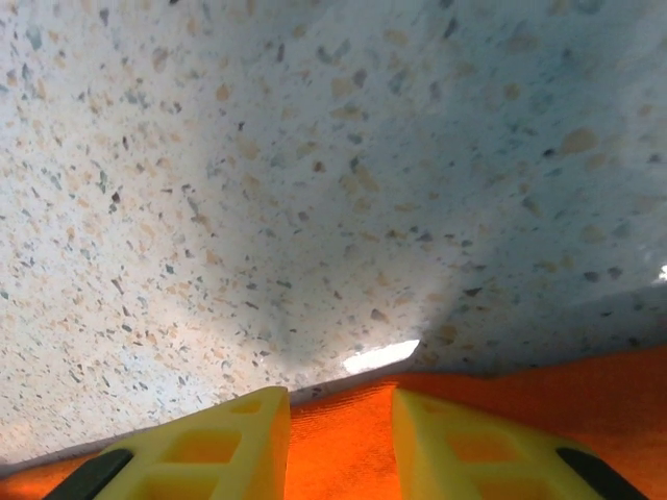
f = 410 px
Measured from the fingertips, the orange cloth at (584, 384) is 4.9 cm away.
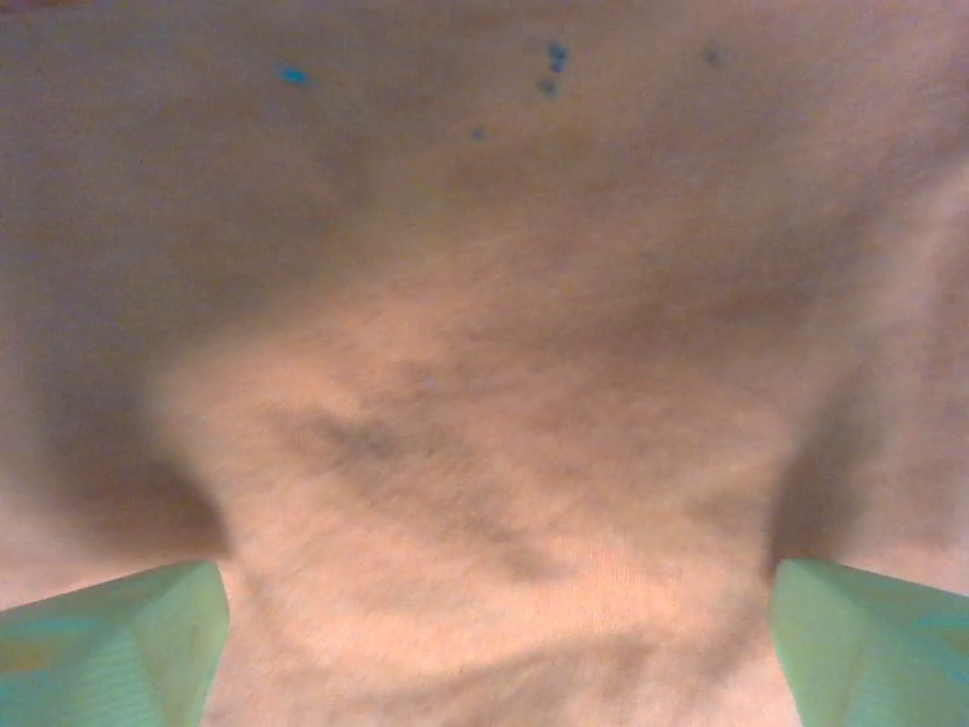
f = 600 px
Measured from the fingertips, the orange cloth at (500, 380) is 3.3 cm away.
